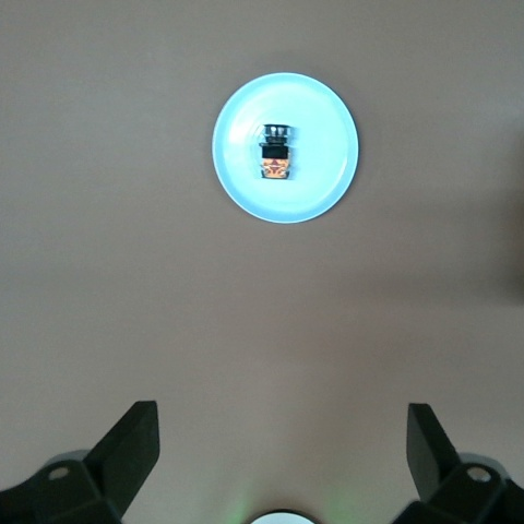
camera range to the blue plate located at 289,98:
0.533 m
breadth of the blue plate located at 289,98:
0.185 m
